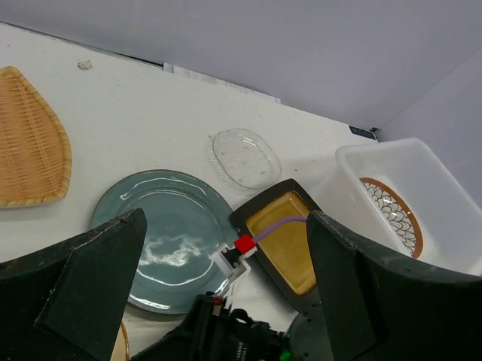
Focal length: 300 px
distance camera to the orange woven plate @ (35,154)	0.39 m
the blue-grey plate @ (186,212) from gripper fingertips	0.32 m
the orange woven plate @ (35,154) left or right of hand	left
